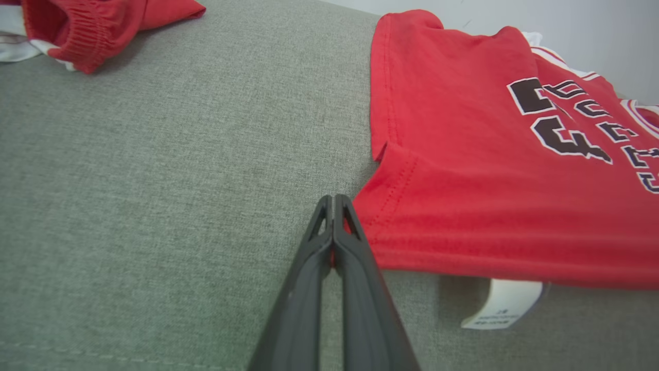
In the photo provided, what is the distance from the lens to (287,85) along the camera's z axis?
174 millimetres

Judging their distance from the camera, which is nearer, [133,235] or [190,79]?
[133,235]

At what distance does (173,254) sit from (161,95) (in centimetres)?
9.8

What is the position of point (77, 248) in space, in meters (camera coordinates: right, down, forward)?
(-0.108, 0.030, 0.104)

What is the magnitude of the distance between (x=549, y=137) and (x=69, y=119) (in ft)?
1.05

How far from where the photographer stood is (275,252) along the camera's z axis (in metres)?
0.12

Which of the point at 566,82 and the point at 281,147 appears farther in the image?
the point at 566,82

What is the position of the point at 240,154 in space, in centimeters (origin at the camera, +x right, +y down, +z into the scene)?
(-4.7, -1.3, 13.8)

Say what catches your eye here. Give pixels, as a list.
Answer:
- white label (504, 304)

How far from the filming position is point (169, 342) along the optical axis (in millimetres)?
98

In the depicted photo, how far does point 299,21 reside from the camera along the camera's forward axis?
0.801ft

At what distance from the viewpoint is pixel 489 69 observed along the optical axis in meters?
0.24

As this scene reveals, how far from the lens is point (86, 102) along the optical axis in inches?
5.39

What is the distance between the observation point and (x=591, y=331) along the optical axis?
129 mm

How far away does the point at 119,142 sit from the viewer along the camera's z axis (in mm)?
128

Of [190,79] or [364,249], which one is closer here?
[364,249]

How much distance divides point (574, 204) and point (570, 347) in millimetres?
81

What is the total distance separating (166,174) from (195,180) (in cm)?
1.4
